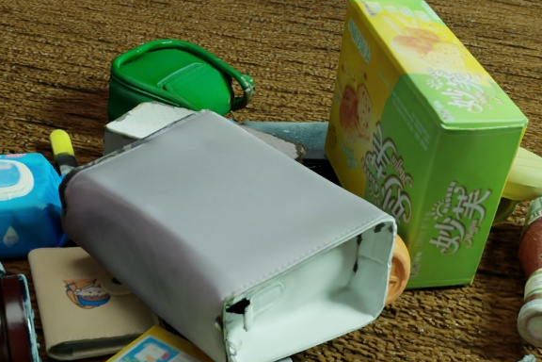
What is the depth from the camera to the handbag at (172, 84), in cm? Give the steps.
Edge pixels: (108, 85), (252, 79)
Real span parallel to the image plane ≈ 14.4 cm
Span in pixels = √((252 - 108)² + (85 - 79)²) = 144 px
Focal length ≈ 860 px
Distance = focal length · real span / span in pixels = 860 · 14.4 / 144 = 86.0 cm
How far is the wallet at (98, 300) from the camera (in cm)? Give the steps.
Edge pixels: (39, 317), (157, 318)
Real span parallel to the image plane ≈ 8.3 cm
Span in pixels = √((157 - 39)² + (318 - 317)²) = 118 px
Distance = focal length · real span / span in pixels = 860 · 8.3 / 118 = 60.5 cm
